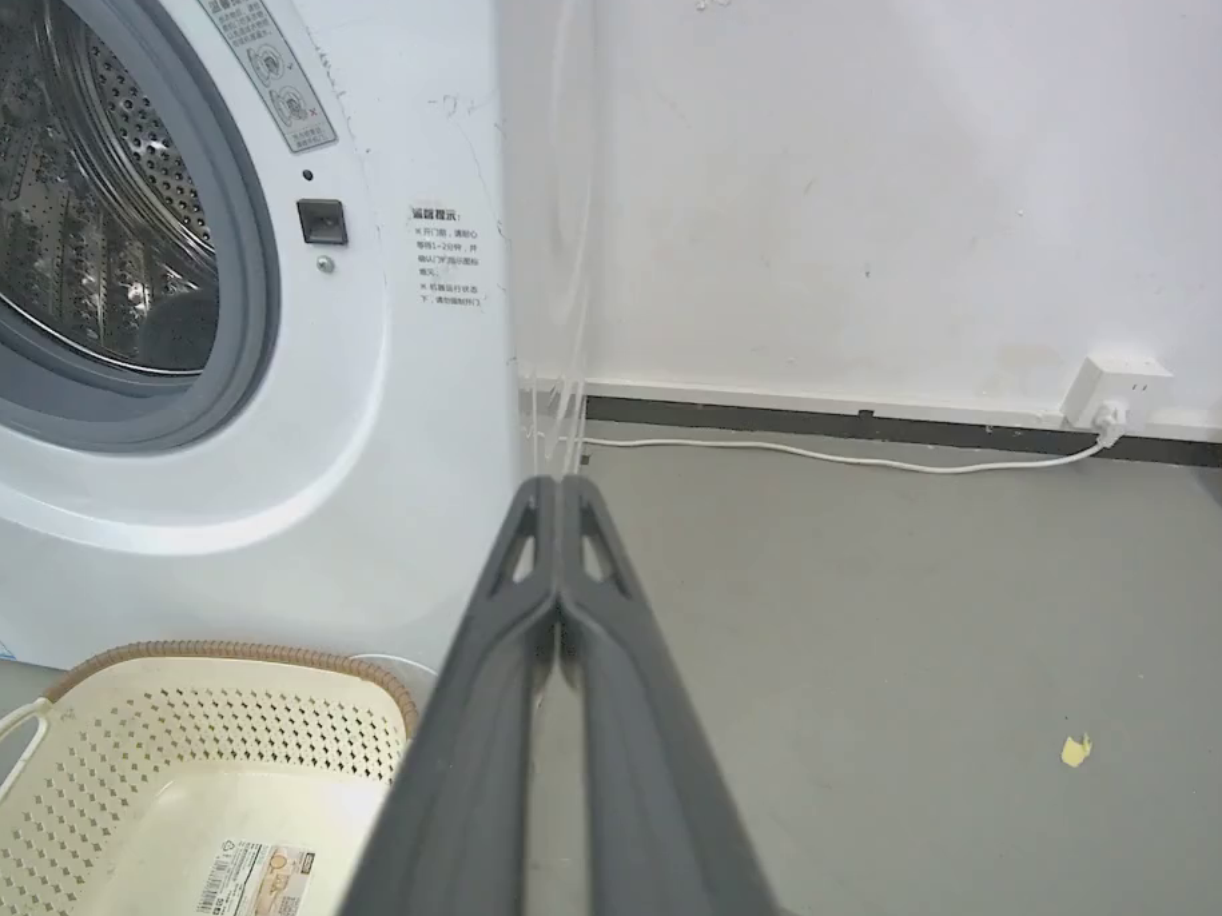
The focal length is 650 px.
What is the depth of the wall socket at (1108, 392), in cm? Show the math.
Actual size ≈ 11.6 cm
Edge pixels: (1070, 389), (1167, 397)
Apparent size = sqrt((1167 - 1070)^2 + (397 - 389)^2) = 97 px
Distance from the camera = focal length * actual size / apparent size = 650 * 11.6 / 97 = 77.7 cm
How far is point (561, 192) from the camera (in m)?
0.455
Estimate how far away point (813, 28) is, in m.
0.658
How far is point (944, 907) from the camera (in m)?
0.492
